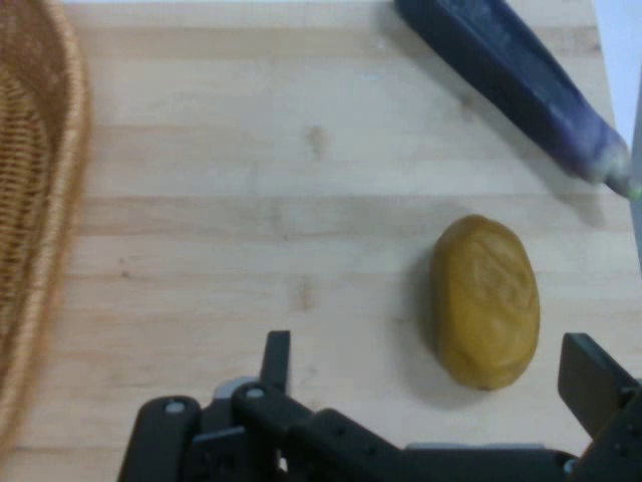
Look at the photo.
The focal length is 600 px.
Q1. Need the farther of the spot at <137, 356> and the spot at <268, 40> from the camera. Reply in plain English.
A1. It's the spot at <268, 40>.

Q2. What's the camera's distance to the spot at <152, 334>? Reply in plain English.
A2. Its depth is about 34.0 centimeters.

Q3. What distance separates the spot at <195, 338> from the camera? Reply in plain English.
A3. The camera is 34.0 centimeters from the spot at <195, 338>.

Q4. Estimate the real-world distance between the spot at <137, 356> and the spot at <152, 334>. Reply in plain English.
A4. About 1.4 centimeters.

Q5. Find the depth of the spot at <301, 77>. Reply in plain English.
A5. Approximately 38.6 centimeters.

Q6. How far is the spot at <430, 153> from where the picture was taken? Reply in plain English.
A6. 37.3 centimeters, roughly.

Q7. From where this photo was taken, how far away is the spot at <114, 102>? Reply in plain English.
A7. The spot at <114, 102> sits about 38.0 centimeters away.

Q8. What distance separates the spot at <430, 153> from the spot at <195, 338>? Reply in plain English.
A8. I get 17.9 centimeters.

